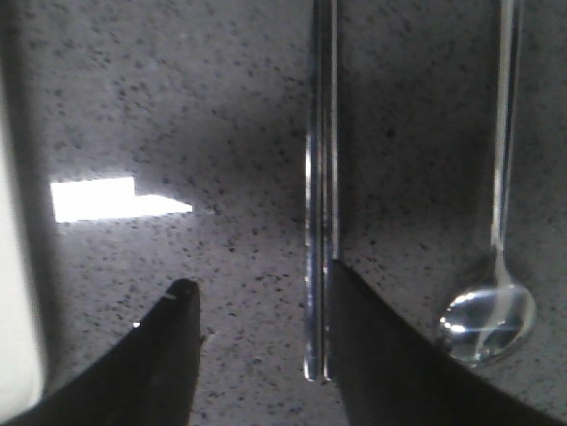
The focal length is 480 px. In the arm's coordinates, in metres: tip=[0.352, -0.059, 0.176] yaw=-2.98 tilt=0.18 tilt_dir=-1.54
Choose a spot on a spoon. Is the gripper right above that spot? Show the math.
Spoon: at (488, 318)
Going straight down, the gripper lands at: (264, 236)
Error right in the picture ≈ 0.085 m
Error up in the picture ≈ -0.035 m
Picture right, in the arm's axes = (cos(yaw), sin(yaw)) = (cos(-2.98), sin(-2.98)) = (-0.987, -0.161)
Picture up, in the arm's axes = (-sin(yaw), cos(yaw)) = (0.161, -0.987)
Move = error right × picture right + error up × picture up = 0.085 × (-0.987, -0.161) + (-0.035) × (0.161, -0.987) = (-0.090, 0.021) m
New position = tip + move = (0.352, -0.059) + (-0.090, 0.021) = (0.262, -0.038) m
Distance to move = √((-0.090)² + 0.021²) = 0.092 m
Lined up (within 0.02 m)? 0.092 ≥ 0.02, so no
